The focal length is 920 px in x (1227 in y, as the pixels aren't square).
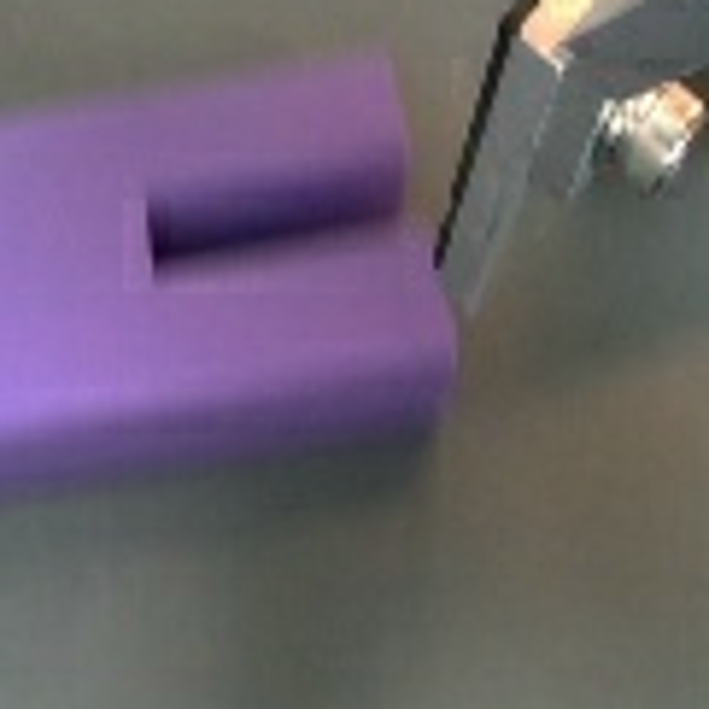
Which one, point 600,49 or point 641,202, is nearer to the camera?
point 600,49

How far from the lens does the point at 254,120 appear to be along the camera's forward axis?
174 millimetres

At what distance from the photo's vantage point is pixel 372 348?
0.517 ft

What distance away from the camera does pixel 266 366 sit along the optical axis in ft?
0.51

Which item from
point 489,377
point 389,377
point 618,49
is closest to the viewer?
point 618,49

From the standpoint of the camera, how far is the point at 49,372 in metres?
0.15

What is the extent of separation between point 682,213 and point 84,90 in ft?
0.42

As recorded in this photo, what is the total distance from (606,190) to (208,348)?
3.61 inches

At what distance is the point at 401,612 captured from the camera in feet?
0.53

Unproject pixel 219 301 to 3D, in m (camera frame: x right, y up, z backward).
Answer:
(-0.023, 0.007, -0.158)

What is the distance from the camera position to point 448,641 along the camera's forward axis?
16.1cm

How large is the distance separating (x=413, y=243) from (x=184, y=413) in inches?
1.82

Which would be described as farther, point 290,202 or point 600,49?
point 290,202

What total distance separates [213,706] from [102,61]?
0.11 meters

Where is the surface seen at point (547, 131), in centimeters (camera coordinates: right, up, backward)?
(2.4, 2.1, -11.8)

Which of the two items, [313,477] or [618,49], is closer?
[618,49]

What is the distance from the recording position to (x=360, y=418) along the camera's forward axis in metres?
0.17

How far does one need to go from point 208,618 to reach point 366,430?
3.8 cm

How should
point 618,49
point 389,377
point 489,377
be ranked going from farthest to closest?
point 489,377
point 389,377
point 618,49

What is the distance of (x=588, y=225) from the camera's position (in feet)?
0.64

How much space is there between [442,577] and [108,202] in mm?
77

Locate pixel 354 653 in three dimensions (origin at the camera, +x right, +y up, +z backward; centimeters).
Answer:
(-0.1, -3.7, -15.9)

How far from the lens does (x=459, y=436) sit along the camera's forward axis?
17.5 cm
